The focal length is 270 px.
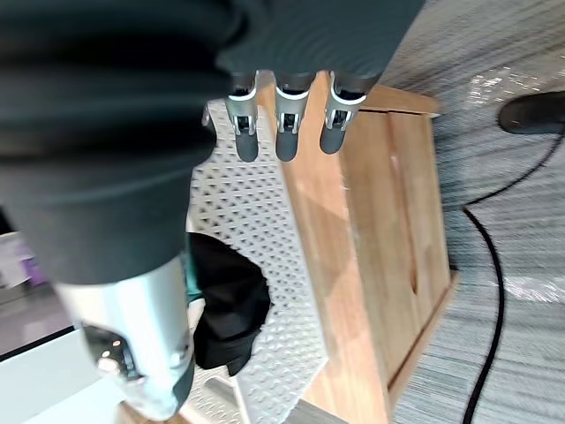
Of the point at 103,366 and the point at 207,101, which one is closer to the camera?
the point at 207,101

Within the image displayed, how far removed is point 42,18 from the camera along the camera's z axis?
39 millimetres

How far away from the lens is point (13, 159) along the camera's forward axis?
0.171 ft

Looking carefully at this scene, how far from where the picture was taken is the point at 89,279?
0.254ft

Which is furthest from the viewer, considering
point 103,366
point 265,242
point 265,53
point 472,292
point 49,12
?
point 472,292

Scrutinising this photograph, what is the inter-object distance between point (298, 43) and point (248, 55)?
12 millimetres

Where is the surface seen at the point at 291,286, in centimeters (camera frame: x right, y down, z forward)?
(2.2, 8.6, 35.7)

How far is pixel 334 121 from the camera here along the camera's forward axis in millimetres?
156

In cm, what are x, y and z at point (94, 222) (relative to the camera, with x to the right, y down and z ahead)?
(-4.4, 0.0, 6.5)

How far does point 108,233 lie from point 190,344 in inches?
3.34

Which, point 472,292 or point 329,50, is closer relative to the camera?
point 329,50

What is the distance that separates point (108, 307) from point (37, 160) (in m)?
0.052

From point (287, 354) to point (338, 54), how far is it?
1.143 feet

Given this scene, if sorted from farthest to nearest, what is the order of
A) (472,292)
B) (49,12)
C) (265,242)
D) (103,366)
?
(472,292), (265,242), (103,366), (49,12)

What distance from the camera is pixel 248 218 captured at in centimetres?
30.8

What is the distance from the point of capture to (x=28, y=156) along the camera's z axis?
5.2 centimetres

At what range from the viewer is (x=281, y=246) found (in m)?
0.346

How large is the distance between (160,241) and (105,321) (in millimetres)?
36

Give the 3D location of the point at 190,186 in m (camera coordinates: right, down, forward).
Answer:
(-0.026, -0.011, 0.080)

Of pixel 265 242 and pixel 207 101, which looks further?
pixel 265 242

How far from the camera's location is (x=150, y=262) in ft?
0.268

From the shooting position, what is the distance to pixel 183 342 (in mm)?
113
